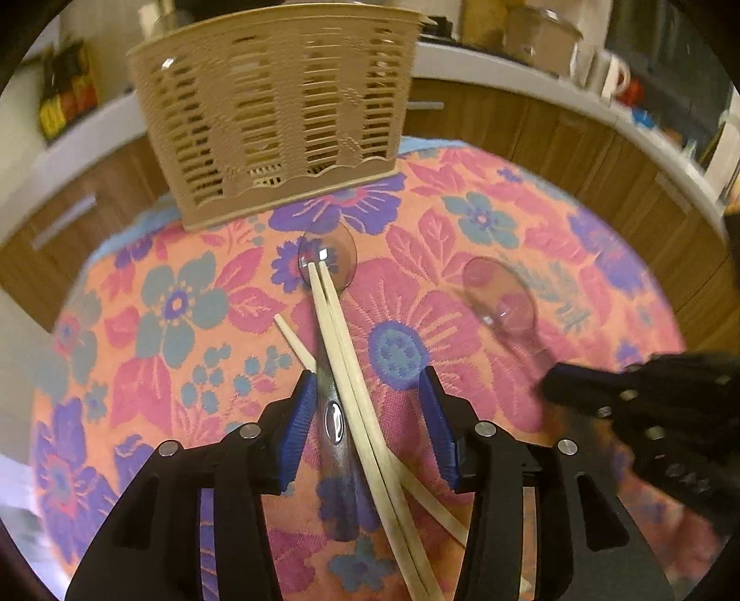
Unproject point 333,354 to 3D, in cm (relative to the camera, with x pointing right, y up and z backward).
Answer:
(-1.7, -2.2, -12.9)

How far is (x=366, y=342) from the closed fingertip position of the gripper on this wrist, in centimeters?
2.1

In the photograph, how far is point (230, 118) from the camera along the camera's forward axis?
128 mm

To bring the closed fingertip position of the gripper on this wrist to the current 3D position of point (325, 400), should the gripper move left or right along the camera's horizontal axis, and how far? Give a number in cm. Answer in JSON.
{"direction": "left", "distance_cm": 2.0}

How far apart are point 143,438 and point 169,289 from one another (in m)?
0.096

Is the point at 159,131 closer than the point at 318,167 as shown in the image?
Yes

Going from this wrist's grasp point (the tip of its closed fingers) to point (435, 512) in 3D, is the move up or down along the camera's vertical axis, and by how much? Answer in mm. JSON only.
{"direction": "down", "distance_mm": 55}

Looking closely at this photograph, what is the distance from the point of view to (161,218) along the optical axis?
18.8cm

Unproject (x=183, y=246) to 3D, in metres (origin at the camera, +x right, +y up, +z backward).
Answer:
(-0.135, 0.044, -0.172)

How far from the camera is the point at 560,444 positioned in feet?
0.207

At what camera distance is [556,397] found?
0.120 m

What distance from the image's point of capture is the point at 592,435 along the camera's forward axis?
118 mm

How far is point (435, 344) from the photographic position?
14.6 cm

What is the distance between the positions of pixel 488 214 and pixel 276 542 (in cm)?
25.7

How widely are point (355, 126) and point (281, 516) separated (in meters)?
0.235

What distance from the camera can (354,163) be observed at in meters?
0.200

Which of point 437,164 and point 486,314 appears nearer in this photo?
point 486,314

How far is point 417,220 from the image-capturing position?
0.197m

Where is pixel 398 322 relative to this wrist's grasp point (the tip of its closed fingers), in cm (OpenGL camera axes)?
(1.6, 2.6, -2.1)

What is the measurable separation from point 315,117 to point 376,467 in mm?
201

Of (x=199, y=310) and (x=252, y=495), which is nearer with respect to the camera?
(x=252, y=495)

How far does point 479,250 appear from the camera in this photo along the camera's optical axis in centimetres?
18.6

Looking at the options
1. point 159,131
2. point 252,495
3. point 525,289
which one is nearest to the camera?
point 252,495

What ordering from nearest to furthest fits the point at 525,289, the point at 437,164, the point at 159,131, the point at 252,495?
the point at 252,495, the point at 159,131, the point at 525,289, the point at 437,164

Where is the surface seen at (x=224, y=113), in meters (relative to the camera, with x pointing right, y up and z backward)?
(-0.086, 0.115, -0.123)

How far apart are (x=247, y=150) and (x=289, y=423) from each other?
16.4 cm

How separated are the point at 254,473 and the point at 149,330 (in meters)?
0.130
